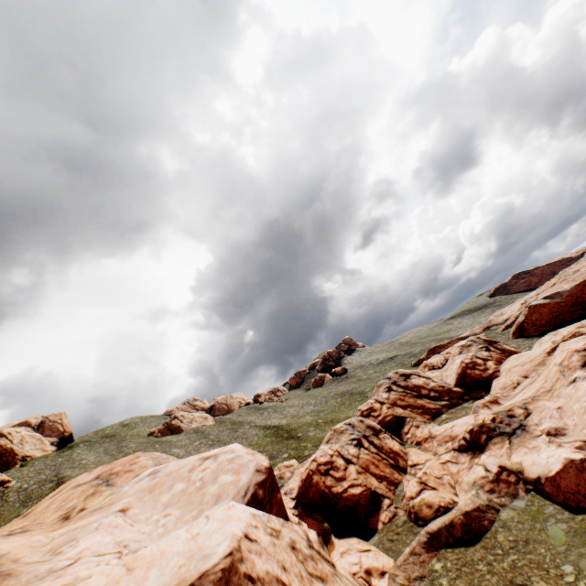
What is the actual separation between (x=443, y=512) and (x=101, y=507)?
25.4 m

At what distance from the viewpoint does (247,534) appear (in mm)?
8414

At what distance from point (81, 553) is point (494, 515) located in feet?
88.7

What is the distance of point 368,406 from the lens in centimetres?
4731

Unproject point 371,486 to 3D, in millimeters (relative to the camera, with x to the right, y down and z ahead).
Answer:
(7932, 19622, 29688)

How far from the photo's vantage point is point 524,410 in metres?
30.2

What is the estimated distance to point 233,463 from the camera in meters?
14.9

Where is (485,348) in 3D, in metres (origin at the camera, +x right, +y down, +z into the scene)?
(32.52, 9.35, 49.44)

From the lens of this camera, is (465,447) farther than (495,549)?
Yes

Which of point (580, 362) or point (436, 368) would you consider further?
point (436, 368)

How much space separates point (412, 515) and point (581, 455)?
45.3 ft

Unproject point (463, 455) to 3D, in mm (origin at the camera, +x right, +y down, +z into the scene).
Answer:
(17785, 16927, 30516)

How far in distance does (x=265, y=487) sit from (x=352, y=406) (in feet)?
177

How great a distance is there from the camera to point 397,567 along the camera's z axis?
21.3 meters

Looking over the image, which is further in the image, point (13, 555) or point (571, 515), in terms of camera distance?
point (571, 515)

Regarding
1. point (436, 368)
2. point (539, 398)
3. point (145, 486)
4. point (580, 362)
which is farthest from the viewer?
point (436, 368)

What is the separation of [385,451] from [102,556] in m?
31.3

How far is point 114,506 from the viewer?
14.1 meters

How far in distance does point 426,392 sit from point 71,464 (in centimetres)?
7837

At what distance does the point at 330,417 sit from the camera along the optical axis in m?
61.1

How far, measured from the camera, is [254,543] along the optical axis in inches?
322

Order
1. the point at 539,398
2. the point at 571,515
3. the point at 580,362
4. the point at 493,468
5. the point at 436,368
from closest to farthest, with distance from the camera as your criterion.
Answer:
the point at 571,515, the point at 493,468, the point at 580,362, the point at 539,398, the point at 436,368

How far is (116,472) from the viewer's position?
1869 cm
